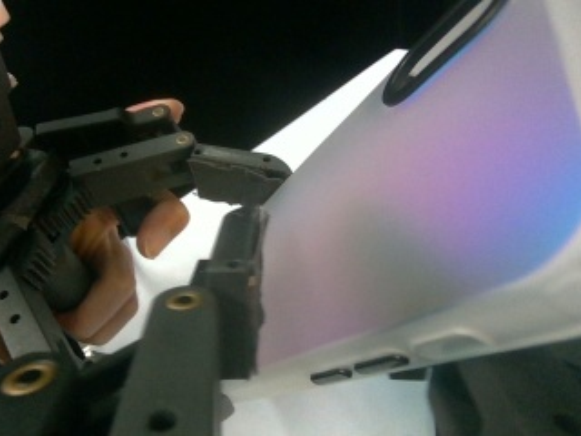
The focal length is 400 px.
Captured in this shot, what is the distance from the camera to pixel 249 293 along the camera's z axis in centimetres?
7.7

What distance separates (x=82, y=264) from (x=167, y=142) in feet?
0.235

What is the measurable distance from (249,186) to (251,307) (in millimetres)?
80

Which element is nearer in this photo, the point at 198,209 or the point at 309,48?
the point at 198,209

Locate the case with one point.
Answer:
(445,209)

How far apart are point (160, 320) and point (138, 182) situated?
0.334 ft

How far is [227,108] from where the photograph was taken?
1115 mm

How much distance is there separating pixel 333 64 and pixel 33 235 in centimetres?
125.2

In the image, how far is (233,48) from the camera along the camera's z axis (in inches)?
41.06

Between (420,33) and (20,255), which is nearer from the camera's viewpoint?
(20,255)

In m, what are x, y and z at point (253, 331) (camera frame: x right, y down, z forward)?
(-0.007, 0.022, 0.076)

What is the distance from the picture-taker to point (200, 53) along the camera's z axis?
997 mm

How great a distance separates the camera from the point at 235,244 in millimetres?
85

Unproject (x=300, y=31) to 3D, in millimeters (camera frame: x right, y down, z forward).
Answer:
(27, -538, 1140)

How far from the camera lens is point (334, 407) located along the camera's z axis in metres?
0.240

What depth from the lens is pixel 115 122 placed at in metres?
0.154

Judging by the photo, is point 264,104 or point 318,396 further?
point 264,104

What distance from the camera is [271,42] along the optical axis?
3.616ft
